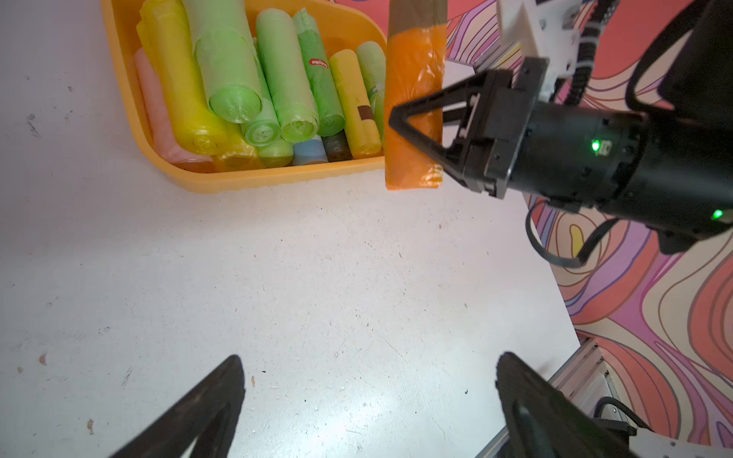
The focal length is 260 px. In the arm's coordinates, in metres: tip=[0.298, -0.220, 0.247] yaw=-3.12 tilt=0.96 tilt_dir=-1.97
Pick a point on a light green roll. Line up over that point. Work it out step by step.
Light green roll: at (294, 102)
Going straight down, the gripper lands at: (263, 346)
Error right in the image ≈ -0.017 m (measured in the arm's xy plane; from this camera angle, the point appears right of the landing spot)
Error up in the image ≈ 0.229 m
Image right, in the arm's axes = (cos(yaw), sin(yaw)) = (cos(-3.12), sin(-3.12)) = (-1.000, -0.022)
Image up, in the arm's axes = (-sin(yaw), cos(yaw)) = (0.022, -1.000)
Move = error right * image right + error up * image up = -0.017 * (-1.000, -0.022) + 0.229 * (0.022, -1.000) = (0.022, -0.229) m
Target = tip + move = (0.298, -0.220) + (0.022, -0.229) = (0.320, -0.449) m
Length of the move = sqrt(0.022^2 + (-0.229)^2) = 0.230 m
Already lined up (within 0.02 m)? 0.230 >= 0.02, so no
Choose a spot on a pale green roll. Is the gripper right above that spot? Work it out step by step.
Pale green roll: at (276, 155)
Going straight down, the gripper lands at: (263, 346)
Error right in the image ≈ -0.021 m (measured in the arm's xy plane; from this camera angle, the point appears right of the landing spot)
Error up in the image ≈ 0.198 m
Image right, in the arm's axes = (cos(yaw), sin(yaw)) = (cos(-3.12), sin(-3.12)) = (-1.000, -0.022)
Image up, in the arm's axes = (-sin(yaw), cos(yaw)) = (0.022, -1.000)
Move = error right * image right + error up * image up = -0.021 * (-1.000, -0.022) + 0.198 * (0.022, -1.000) = (0.025, -0.198) m
Target = tip + move = (0.298, -0.220) + (0.025, -0.198) = (0.323, -0.418) m
Length of the move = sqrt(0.025^2 + (-0.198)^2) = 0.200 m
Lined up (within 0.02 m)? 0.200 >= 0.02, so no
